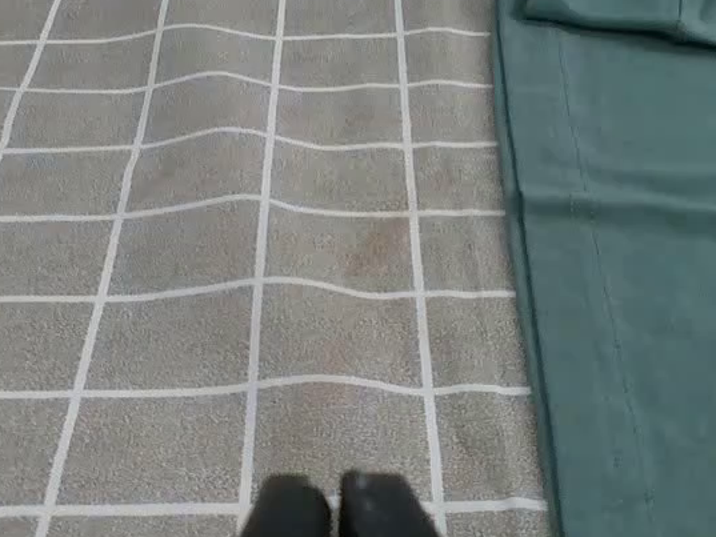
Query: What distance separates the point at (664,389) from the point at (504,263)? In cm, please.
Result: ~6.6 cm.
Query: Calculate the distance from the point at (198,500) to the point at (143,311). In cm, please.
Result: ~7.4 cm.
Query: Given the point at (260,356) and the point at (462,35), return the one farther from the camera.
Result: The point at (462,35).
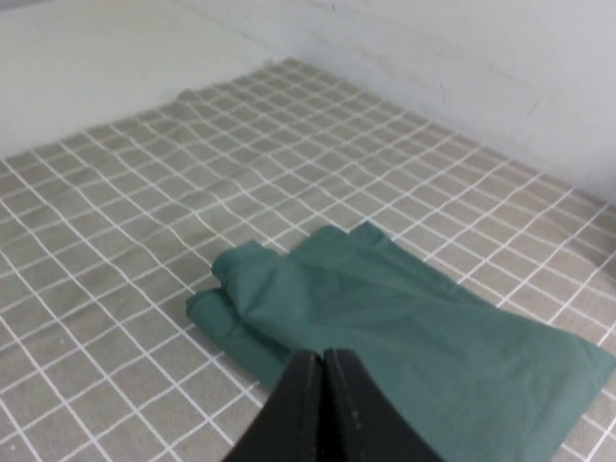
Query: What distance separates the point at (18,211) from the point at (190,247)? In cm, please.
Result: ~22.4 cm.
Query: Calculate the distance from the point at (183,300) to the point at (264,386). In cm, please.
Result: ~13.9 cm.
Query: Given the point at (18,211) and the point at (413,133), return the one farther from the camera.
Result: The point at (413,133).
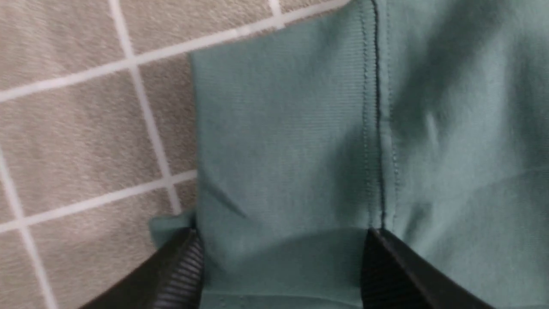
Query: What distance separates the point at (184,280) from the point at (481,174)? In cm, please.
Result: ~9.4 cm.
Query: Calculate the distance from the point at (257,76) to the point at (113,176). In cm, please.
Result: ~5.7 cm.
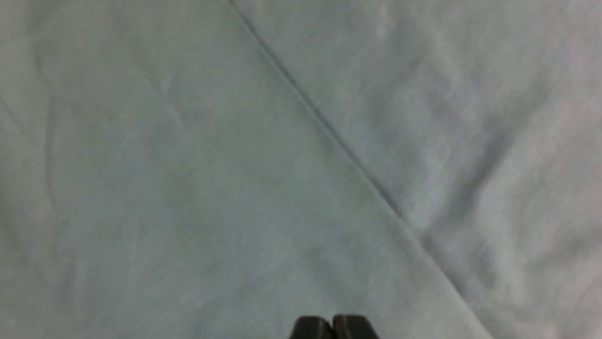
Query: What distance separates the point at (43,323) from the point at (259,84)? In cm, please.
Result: ~13.2 cm.
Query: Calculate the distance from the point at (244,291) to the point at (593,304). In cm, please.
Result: ~15.1 cm.
